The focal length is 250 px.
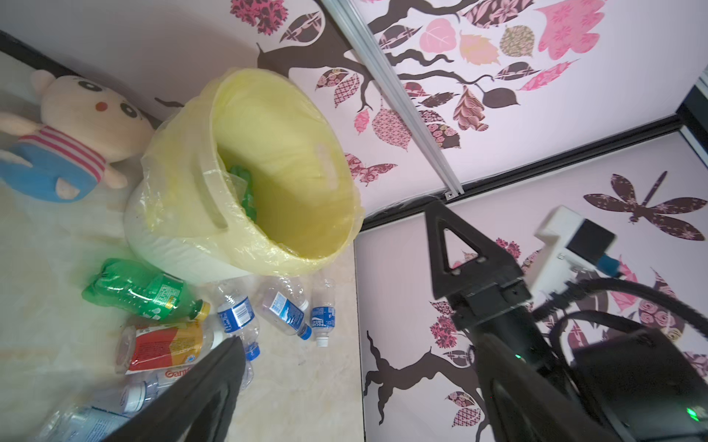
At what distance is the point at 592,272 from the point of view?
0.696ft

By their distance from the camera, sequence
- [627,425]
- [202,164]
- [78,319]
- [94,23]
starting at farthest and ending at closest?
[94,23]
[78,319]
[202,164]
[627,425]

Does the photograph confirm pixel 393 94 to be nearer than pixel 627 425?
No

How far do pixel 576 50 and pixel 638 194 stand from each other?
0.416m

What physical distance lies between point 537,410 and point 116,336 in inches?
20.13

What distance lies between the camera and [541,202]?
2.377ft

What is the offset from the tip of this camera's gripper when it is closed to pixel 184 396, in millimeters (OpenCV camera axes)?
(-46, -4, -27)

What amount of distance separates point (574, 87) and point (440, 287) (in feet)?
1.912

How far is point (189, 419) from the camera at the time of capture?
0.225 feet

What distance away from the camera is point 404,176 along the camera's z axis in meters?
0.802

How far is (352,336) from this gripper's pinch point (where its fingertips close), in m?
0.789

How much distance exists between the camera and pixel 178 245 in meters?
0.330

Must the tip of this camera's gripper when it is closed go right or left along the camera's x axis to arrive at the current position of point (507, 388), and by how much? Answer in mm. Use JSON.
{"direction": "right", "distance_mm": 48}

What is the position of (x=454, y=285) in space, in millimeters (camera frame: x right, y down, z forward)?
(76, 56, 196)

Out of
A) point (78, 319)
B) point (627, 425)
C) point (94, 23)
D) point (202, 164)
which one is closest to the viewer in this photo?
point (627, 425)

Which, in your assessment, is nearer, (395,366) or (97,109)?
(97,109)

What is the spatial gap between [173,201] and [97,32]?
0.353m

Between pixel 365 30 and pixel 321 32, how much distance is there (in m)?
0.081

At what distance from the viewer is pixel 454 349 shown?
728mm

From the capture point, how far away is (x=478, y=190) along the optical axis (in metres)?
0.819

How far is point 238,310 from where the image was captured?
0.464 m

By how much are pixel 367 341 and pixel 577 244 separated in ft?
2.646

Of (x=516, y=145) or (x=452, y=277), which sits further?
(x=516, y=145)

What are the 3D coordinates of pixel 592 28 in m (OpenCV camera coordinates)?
(0.394, -0.288, 0.415)

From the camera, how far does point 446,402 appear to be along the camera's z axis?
2.293ft

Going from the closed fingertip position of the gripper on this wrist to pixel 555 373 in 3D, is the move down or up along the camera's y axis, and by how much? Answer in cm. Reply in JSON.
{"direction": "down", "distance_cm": 7.2}

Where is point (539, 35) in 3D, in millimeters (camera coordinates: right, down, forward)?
(309, -279, 421)
